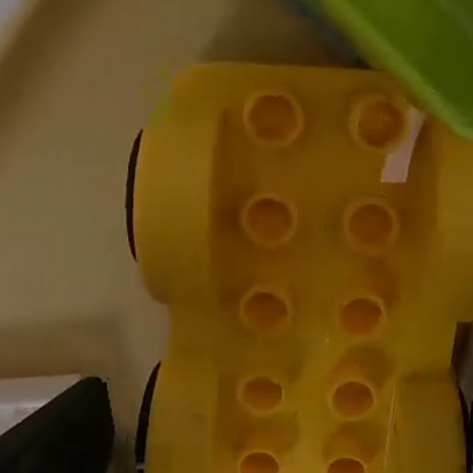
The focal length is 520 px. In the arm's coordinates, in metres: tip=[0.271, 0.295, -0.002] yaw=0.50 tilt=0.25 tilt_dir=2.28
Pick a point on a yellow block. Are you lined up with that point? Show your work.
Yellow block: at (318, 282)
Spot straight below the gripper: (292, 402)
Error right in the picture ≈ 0.005 m
Error up in the picture ≈ 0.026 m
Picture right, in the arm's axes = (cos(yaw), sin(yaw)) = (cos(0.50), sin(0.50)) = (0.878, 0.479)
Picture up, in the arm's axes = (-sin(yaw), cos(yaw)) = (-0.479, 0.878)
Move = error right × picture right + error up × picture up = 0.005 × (0.878, 0.479) + 0.026 × (-0.479, 0.878) = (-0.008, 0.025) m
New position = tip + move = (0.271, 0.295) + (-0.008, 0.025) = (0.263, 0.320) m
Distance to move = √((-0.008)² + 0.025²) = 0.026 m
Lined up (within 0.02 m)? 0.026 ≥ 0.02, so no
